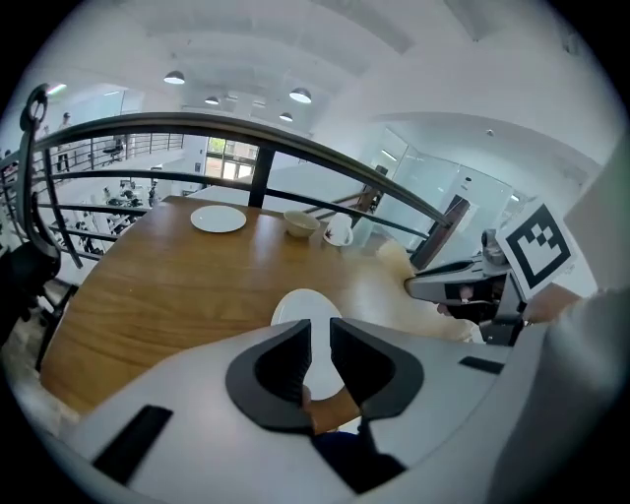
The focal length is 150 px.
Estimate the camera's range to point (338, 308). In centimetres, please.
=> 28.5 centimetres.
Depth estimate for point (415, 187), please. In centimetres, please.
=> 345.4 centimetres.
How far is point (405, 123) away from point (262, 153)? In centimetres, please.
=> 404.8 centimetres.
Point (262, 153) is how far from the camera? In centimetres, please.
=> 46.4 centimetres.
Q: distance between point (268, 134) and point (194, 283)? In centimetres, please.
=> 50.3 centimetres.
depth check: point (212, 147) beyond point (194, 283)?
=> Yes.
